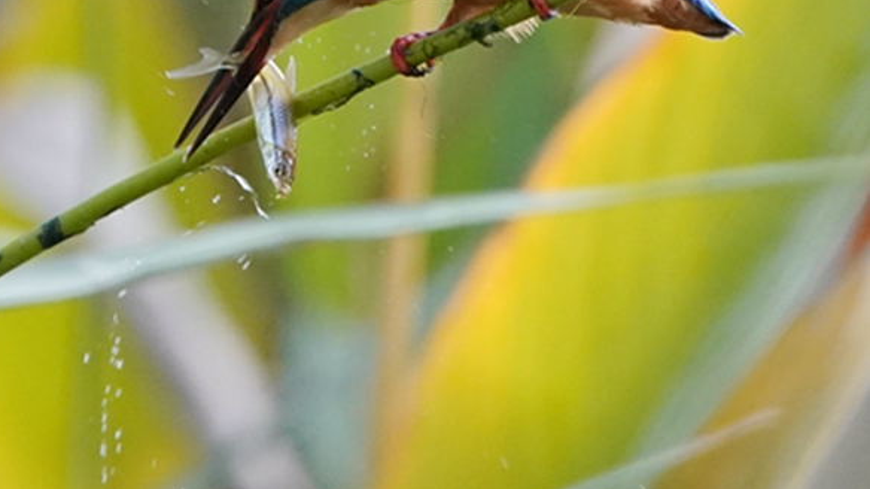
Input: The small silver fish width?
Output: 0.3 in
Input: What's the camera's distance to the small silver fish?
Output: 20.9 in
